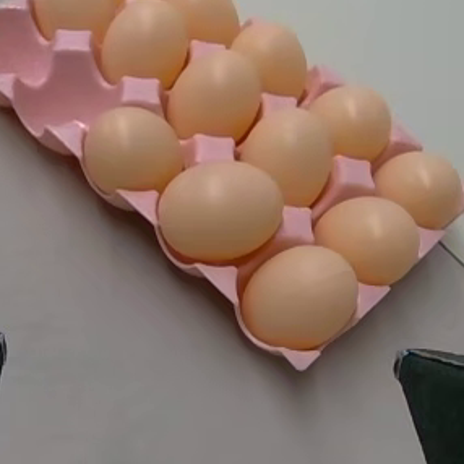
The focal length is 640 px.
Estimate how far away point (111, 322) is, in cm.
26.8
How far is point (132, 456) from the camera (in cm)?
23.8
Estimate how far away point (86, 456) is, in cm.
23.6
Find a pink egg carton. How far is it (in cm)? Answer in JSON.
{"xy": [52, 81], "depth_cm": 30.4}
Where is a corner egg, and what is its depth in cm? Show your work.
Position in the image: (300, 296)
Opposite edges: (260, 339), (341, 257)
Span in the image = √((341 - 260)² + (339 - 257)²) = 115 px
Physical span ≈ 4.4 cm
Depth = focal length × physical span / span in the image = 640 × 4.4 / 115 = 24.5 cm
